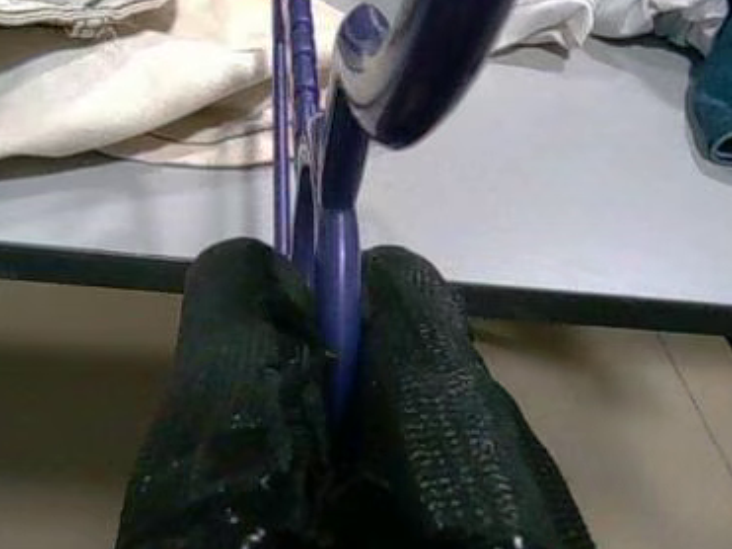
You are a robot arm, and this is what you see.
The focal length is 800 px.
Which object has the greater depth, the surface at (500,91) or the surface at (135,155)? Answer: the surface at (500,91)
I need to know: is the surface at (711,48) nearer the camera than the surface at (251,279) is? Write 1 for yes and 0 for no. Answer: 0
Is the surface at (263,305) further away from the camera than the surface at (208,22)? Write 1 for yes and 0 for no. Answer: 0
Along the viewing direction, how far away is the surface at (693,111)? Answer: approx. 16 inches
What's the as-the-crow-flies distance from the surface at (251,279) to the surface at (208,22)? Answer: approx. 10 inches
